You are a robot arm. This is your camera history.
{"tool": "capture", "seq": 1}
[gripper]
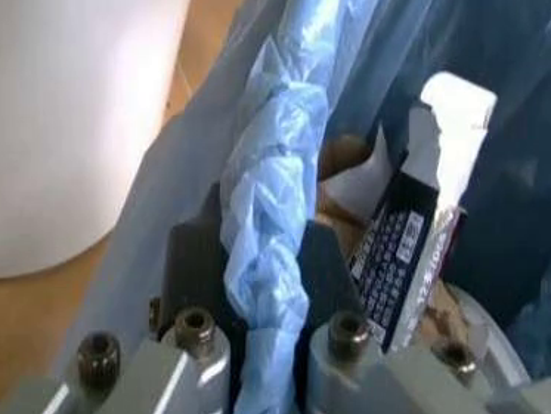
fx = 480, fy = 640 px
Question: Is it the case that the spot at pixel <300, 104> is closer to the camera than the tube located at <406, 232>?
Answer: yes

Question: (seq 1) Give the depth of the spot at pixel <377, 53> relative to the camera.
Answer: 7.7 inches

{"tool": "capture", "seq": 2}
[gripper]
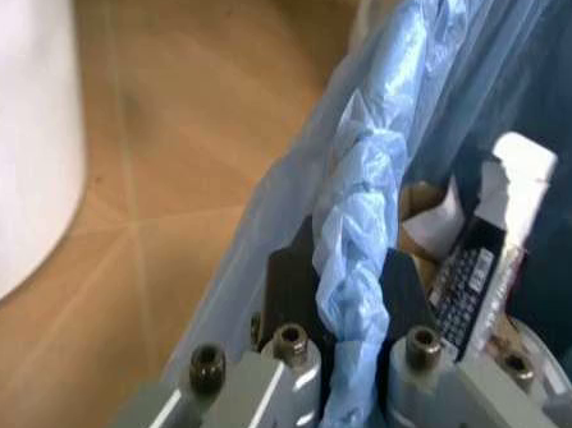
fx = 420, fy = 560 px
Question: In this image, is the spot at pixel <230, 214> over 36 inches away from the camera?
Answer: no

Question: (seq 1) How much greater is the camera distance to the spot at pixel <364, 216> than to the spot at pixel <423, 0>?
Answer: 1.3 inches

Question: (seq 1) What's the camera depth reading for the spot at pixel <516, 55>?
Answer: 8.1 inches

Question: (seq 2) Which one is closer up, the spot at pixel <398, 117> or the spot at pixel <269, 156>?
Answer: the spot at pixel <398, 117>

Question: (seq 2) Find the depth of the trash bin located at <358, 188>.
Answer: 4.2 inches

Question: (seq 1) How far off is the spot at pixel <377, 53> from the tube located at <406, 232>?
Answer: 2.1 inches

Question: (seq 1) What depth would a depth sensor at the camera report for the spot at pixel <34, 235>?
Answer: 15.5 inches

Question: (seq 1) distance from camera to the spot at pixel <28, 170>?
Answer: 13.6 inches

